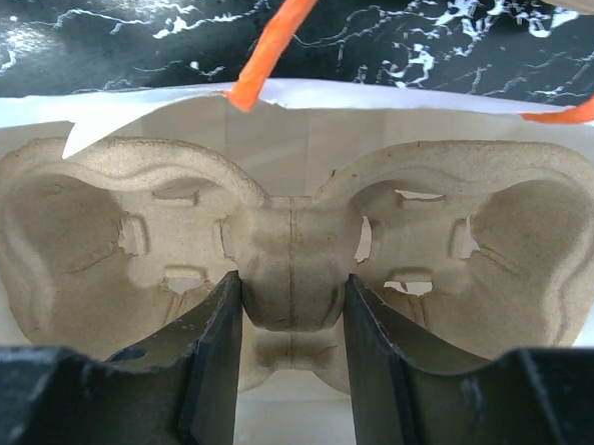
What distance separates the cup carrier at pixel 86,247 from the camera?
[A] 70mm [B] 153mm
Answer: B
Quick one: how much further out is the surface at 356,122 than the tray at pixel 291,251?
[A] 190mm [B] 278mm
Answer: A
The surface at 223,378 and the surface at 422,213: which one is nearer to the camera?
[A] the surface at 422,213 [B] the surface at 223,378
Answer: B
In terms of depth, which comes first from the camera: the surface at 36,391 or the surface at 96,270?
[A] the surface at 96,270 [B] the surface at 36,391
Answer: B
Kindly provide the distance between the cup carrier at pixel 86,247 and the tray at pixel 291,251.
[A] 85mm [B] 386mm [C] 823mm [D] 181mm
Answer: A
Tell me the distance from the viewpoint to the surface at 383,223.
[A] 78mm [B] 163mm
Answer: B
